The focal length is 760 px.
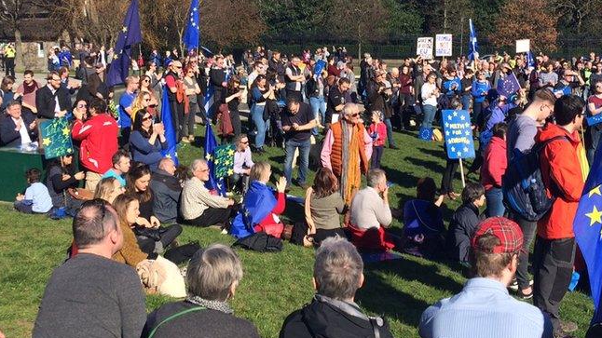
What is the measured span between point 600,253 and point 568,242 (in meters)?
0.76

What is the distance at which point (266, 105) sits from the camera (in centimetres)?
1595

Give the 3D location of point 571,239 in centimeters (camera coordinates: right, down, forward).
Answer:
(229, 60, 636)

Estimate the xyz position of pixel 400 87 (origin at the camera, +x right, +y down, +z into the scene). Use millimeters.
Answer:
(2640, -2181, 20144)

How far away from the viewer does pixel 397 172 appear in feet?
48.8

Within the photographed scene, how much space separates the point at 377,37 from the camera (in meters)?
50.3

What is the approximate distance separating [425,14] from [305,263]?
4642cm

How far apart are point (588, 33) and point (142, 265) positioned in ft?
154

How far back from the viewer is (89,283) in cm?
418

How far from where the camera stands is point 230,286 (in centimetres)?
411

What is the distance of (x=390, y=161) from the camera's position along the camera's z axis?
15.9 meters

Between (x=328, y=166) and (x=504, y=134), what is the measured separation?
262cm

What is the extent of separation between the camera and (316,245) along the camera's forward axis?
955 cm

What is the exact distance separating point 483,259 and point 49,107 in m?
12.4

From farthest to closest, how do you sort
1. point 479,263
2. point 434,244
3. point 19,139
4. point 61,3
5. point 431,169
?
point 61,3, point 431,169, point 19,139, point 434,244, point 479,263

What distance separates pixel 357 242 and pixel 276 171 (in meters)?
5.42

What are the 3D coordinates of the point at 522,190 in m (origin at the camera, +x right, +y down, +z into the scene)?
(1.97, 0.19, 6.69)

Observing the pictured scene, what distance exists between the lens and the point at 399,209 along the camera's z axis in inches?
470

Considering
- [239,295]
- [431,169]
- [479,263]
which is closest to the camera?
[479,263]

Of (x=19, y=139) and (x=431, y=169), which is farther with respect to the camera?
(x=431, y=169)

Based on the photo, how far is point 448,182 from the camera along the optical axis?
13.1m

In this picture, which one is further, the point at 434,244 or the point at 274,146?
the point at 274,146

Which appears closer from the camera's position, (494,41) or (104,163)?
(104,163)
